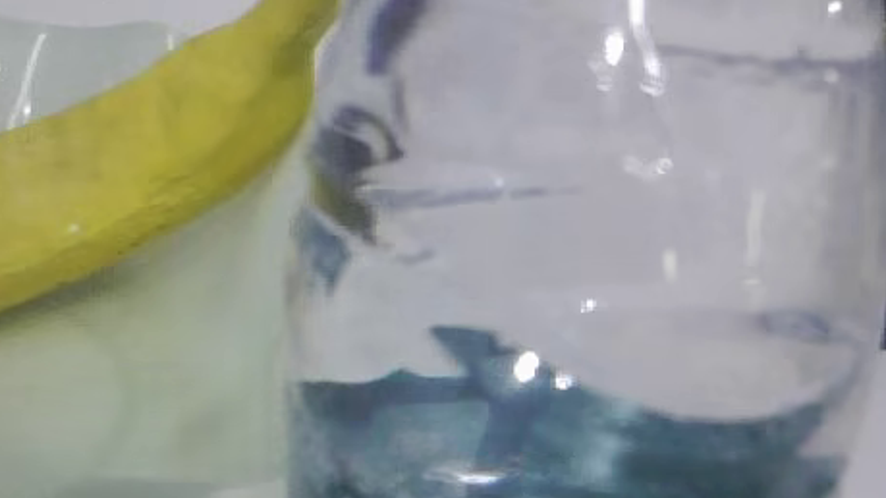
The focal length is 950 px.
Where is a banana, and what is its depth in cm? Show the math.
Pixel: (14, 213)
Endpoints: (90, 100), (162, 233)
Size in pixels = √((162 - 90)² + (233 - 100)²) = 151 px
Physical size ≈ 3.5 cm
Depth = focal length × physical size / size in pixels = 950 × 3.5 / 151 = 22.0 cm
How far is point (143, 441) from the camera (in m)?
0.212
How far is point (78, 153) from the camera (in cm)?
22.2
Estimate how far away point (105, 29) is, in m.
0.266
